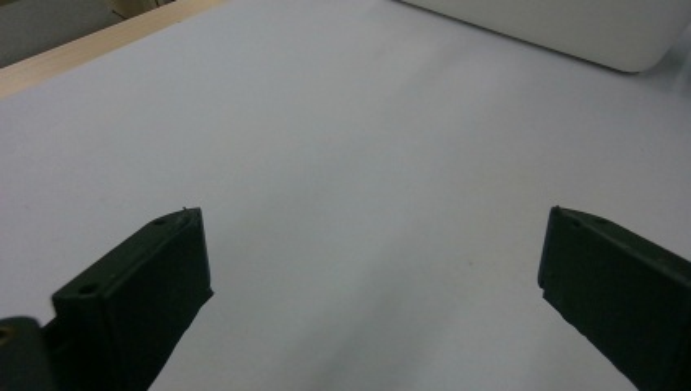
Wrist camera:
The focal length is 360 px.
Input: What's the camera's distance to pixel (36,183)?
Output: It's 23 cm away.
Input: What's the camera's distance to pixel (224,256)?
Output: It's 20 cm away.
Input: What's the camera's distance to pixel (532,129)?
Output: It's 26 cm away.
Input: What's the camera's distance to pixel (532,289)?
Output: It's 18 cm away.
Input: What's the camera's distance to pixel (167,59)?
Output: It's 32 cm away.
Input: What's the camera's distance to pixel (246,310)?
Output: It's 18 cm away.
